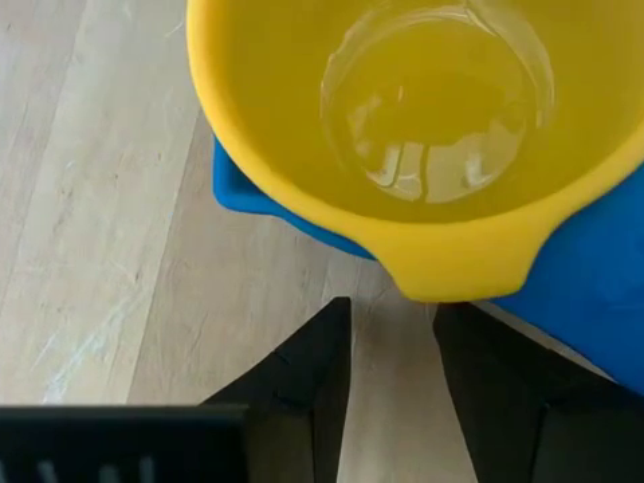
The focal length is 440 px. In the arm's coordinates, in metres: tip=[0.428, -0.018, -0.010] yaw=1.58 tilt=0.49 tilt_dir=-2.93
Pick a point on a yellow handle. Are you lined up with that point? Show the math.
Yellow handle: pixel (458, 262)
Spot straight below the gripper: (399, 321)
Error right in the picture ≈ 0.010 m
Error up in the picture ≈ 0.011 m
Picture right, in the arm's axes = (cos(yaw), sin(yaw)) = (cos(1.58), sin(1.58)) = (-0.009, 1.000)
Picture up, in the arm's axes = (-sin(yaw), cos(yaw)) = (-1.000, -0.009)
Move = error right · picture right + error up · picture up = 0.010 · (-0.009, 1.000) + 0.011 · (-1.000, -0.009) = (-0.011, 0.010) m
Goal = tip + move = (0.428, -0.018) + (-0.011, 0.010) = (0.417, -0.008) m
Distance to move = √((-0.011)² + 0.010²) = 0.015 m
Lined up (within 0.02 m)? 0.015 < 0.02, so yes
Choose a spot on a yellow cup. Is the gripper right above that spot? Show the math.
Yellow cup: pixel (434, 121)
Spot straight below the gripper: (399, 321)
Error right in the picture ≈ 0.009 m
Error up in the picture ≈ 0.048 m
Picture right, in the arm's axes = (cos(yaw), sin(yaw)) = (cos(1.58), sin(1.58)) = (-0.009, 1.000)
Picture up, in the arm's axes = (-sin(yaw), cos(yaw)) = (-1.000, -0.009)
Move = error right · picture right + error up · picture up = 0.009 · (-0.009, 1.000) + 0.048 · (-1.000, -0.009) = (-0.048, 0.009) m
Goal = tip + move = (0.428, -0.018) + (-0.048, 0.009) = (0.380, -0.009) m
Distance to move = √((-0.048)² + 0.009²) = 0.049 m
Lined up (within 0.02 m)? 0.049 ≥ 0.02, so no
